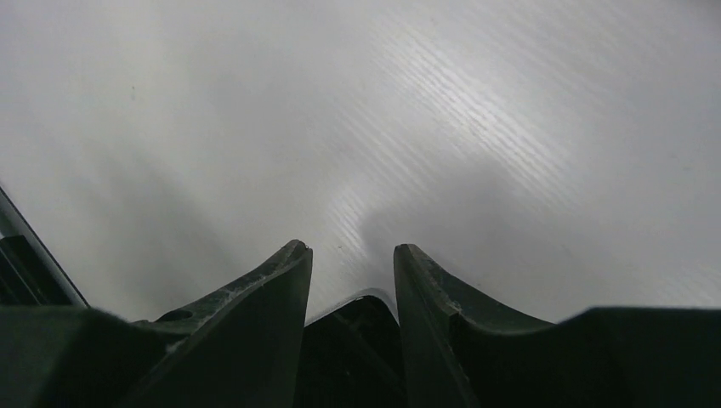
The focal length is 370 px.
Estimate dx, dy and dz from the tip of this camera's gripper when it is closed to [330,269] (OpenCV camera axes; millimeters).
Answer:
(-12, 18, 47)

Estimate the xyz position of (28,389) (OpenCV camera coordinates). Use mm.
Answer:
(-26, 15, 28)

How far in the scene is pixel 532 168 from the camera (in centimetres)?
16.4

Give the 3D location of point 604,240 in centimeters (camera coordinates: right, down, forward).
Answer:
(10.7, 1.7, 15.7)

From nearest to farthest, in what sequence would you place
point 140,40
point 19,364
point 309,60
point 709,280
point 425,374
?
point 19,364 < point 425,374 < point 709,280 < point 309,60 < point 140,40

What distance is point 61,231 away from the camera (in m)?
0.257

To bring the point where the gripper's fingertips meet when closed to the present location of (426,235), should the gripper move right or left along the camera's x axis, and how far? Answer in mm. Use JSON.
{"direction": "right", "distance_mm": 36}

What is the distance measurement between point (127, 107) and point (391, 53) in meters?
0.171

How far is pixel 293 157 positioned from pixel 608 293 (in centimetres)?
16.2

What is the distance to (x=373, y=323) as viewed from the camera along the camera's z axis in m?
0.186

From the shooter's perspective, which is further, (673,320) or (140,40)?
(140,40)

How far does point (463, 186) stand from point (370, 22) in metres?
0.093

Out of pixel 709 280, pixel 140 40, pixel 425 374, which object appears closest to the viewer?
pixel 425 374

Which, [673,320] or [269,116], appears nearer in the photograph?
[673,320]

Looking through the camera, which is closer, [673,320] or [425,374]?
[673,320]

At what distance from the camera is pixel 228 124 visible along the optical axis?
8.24 inches

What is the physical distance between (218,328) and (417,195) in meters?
0.132

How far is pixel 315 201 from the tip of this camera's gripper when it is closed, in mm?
54

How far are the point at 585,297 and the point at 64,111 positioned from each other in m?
0.331

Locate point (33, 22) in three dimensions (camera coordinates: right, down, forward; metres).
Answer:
(-0.223, -0.124, 0.250)

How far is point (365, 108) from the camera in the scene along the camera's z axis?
0.185 metres

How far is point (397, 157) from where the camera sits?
0.182m

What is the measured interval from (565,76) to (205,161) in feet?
0.628

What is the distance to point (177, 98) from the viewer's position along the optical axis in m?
0.219

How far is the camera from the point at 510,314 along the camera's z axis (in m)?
0.075

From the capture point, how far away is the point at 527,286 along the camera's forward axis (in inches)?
6.60

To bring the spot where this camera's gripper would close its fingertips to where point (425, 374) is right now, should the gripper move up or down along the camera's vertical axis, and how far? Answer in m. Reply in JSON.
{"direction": "down", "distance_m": 0.023}
